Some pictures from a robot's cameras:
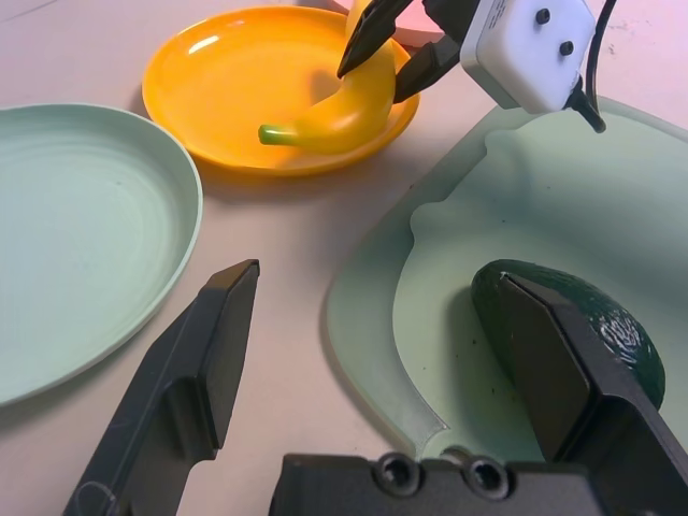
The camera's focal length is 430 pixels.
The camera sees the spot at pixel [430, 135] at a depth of 30.5 cm.
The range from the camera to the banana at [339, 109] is 27.4 cm.
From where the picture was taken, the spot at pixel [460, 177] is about 27.8 cm away.
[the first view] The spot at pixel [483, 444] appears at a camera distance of 18.1 cm.
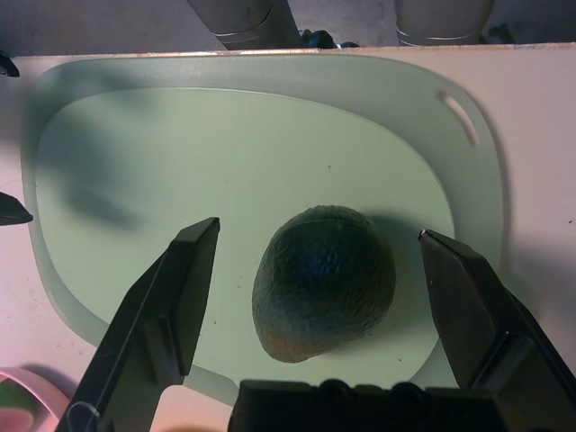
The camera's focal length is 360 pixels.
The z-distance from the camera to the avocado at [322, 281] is 11.2 cm.
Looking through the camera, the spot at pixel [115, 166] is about 22.7 cm away.
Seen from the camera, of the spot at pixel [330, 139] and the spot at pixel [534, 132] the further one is the spot at pixel [330, 139].
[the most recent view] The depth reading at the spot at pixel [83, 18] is 120.4 cm.
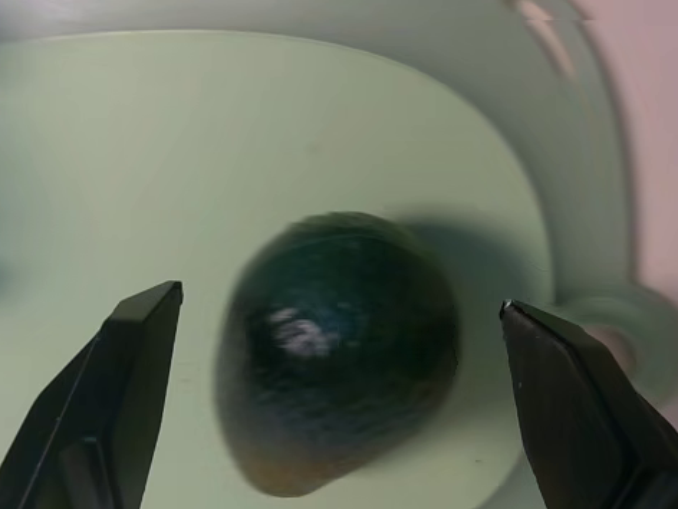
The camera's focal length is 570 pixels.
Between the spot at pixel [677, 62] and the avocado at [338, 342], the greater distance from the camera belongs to the spot at pixel [677, 62].
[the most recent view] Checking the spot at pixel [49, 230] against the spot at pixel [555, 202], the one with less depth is the spot at pixel [555, 202].
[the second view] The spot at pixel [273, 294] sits 12.1 cm from the camera.
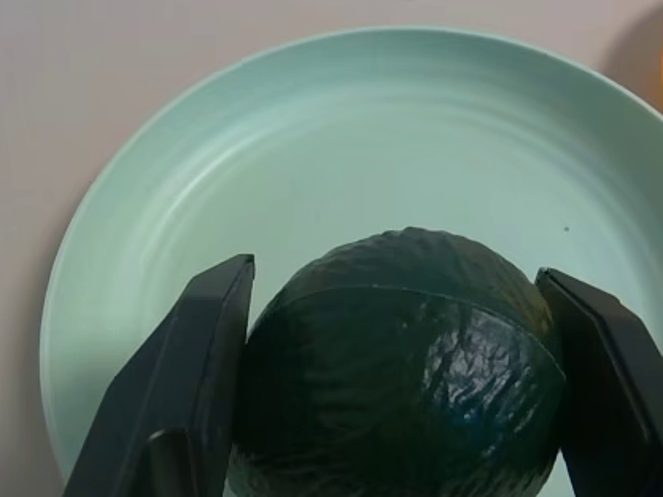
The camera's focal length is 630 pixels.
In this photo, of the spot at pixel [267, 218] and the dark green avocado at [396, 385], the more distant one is the spot at pixel [267, 218].
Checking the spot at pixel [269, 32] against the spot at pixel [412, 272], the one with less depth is the spot at pixel [412, 272].
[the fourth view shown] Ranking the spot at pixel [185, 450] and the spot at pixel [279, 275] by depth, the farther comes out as the spot at pixel [279, 275].
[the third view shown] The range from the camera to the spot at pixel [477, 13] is 13.5 cm.
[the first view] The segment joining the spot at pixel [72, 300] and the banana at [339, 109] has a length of 18.9 cm.
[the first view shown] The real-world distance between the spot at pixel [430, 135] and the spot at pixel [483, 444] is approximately 20.9 cm.
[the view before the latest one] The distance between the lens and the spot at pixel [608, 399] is 8.8 cm.
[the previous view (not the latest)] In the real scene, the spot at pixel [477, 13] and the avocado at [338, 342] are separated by 8.8 cm, point to point.
